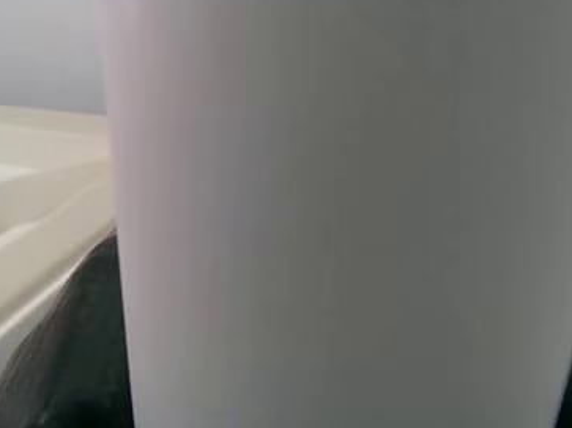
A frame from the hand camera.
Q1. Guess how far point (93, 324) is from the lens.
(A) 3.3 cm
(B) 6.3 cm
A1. B

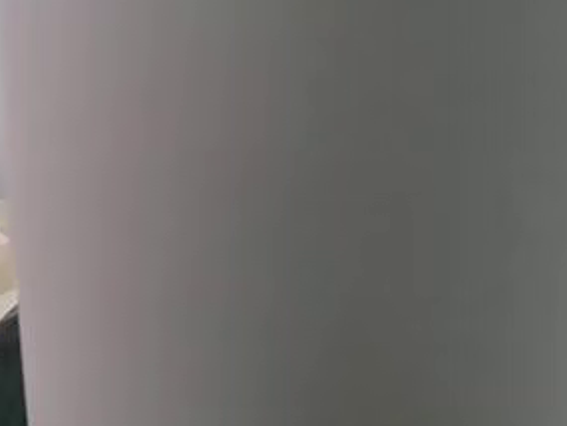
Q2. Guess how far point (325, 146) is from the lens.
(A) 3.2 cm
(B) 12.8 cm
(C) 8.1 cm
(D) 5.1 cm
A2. D

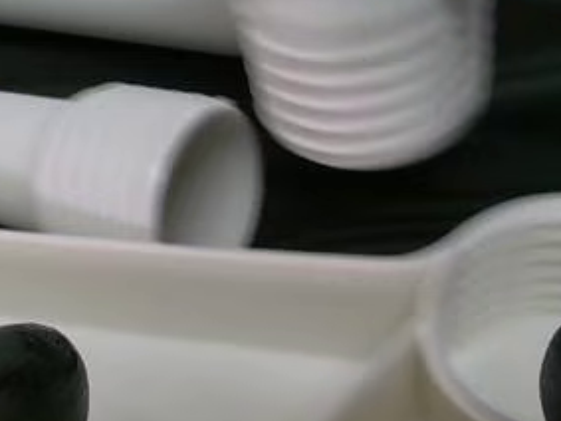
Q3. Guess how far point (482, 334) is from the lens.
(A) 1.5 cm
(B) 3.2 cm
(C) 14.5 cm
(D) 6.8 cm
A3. C

